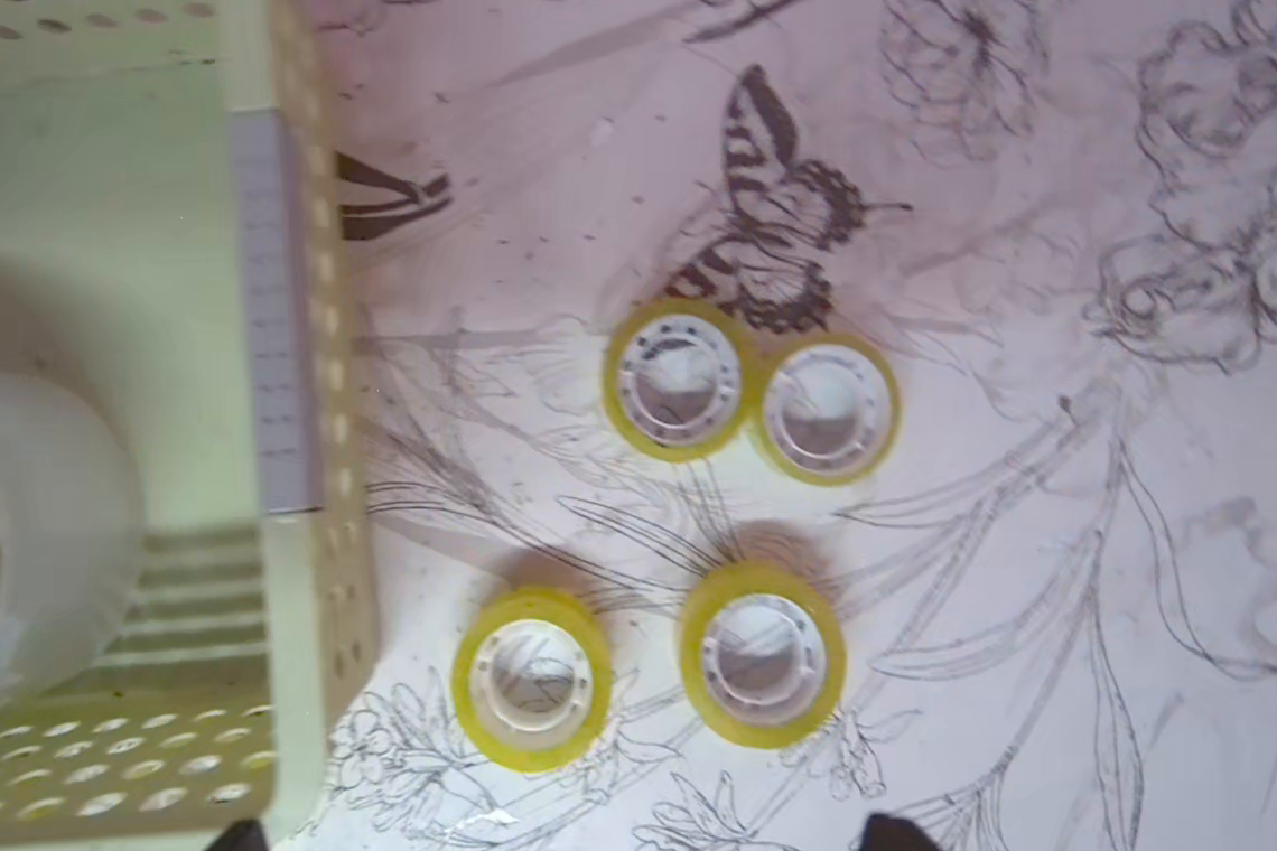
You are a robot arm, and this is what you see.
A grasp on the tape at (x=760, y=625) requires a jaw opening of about 5 cm.
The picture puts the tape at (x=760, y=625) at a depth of 24 cm.
